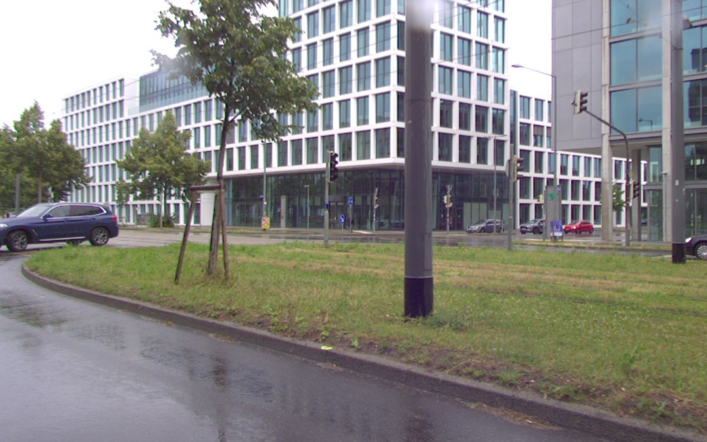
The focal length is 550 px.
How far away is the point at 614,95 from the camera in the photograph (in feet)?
123

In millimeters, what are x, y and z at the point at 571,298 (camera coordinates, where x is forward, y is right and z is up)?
(8775, 3617, -1251)

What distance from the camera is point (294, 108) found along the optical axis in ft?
28.3

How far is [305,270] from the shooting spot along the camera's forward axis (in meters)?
13.7

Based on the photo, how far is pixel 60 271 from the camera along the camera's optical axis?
41.0 ft

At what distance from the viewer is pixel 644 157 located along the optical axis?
41.5 meters

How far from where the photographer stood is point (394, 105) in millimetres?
52021

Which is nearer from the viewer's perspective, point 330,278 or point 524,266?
point 330,278

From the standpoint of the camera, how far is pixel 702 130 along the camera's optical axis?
109 ft

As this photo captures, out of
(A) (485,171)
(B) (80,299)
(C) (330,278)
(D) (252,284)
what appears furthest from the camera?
(A) (485,171)

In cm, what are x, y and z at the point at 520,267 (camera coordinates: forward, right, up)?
(1419, 445, -122)

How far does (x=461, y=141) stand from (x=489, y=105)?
5913mm

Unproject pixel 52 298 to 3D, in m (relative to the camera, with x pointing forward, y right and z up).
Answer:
(10.33, -5.30, -1.32)

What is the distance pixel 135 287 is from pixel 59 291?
160 cm

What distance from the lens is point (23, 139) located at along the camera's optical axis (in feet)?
160

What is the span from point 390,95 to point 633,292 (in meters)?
44.7

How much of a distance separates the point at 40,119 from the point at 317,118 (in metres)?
49.2

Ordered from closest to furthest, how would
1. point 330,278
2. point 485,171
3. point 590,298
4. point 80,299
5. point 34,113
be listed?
point 590,298, point 80,299, point 330,278, point 34,113, point 485,171

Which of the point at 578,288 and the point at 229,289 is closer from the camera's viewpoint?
the point at 229,289

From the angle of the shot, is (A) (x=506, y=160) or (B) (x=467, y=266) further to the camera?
(A) (x=506, y=160)

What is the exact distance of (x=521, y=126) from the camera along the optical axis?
224 ft

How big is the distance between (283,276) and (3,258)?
41.1 ft

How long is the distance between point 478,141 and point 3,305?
174ft
